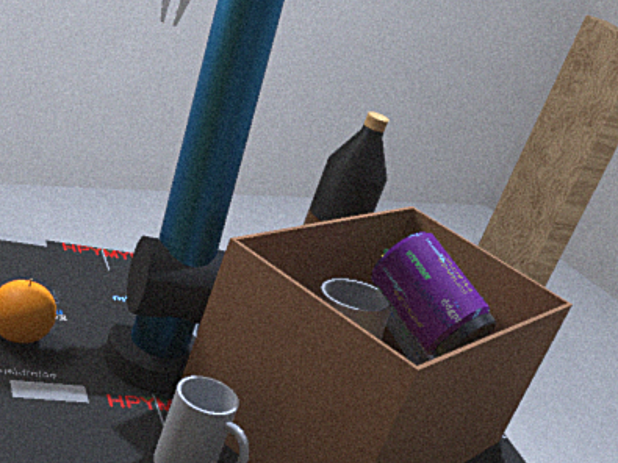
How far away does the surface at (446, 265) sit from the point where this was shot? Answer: 115.1cm.
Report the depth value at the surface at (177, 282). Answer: 112.9cm.
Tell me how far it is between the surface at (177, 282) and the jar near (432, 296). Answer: 28.6cm.
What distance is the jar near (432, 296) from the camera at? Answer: 112.8cm.
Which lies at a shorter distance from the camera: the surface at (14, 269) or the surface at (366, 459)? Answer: The surface at (366, 459).
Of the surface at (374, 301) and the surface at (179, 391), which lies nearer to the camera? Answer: The surface at (179, 391).
